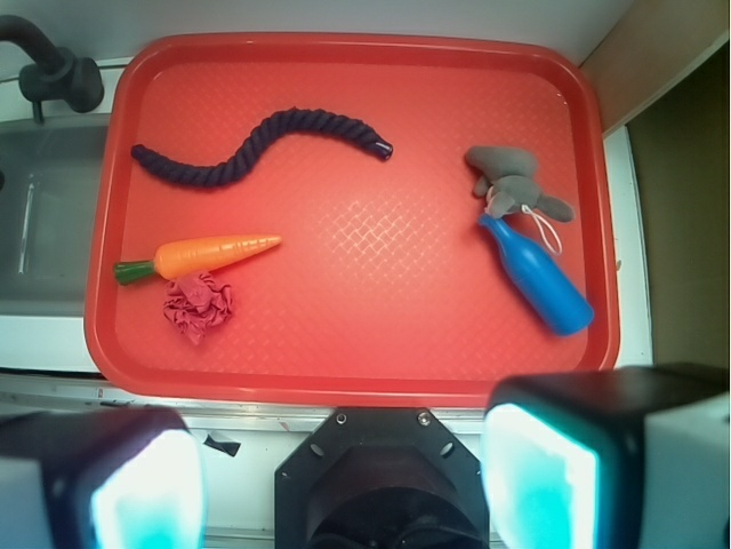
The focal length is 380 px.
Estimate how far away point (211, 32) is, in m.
0.31
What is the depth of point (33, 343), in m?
0.29
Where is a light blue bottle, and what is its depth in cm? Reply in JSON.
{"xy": [538, 278], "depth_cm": 27.7}
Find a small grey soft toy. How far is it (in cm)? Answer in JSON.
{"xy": [512, 180], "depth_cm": 27.9}
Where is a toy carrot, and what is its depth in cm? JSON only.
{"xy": [203, 256], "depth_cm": 27.2}
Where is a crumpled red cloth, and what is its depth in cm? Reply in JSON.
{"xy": [197, 309], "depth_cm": 26.1}
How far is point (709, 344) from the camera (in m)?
0.26
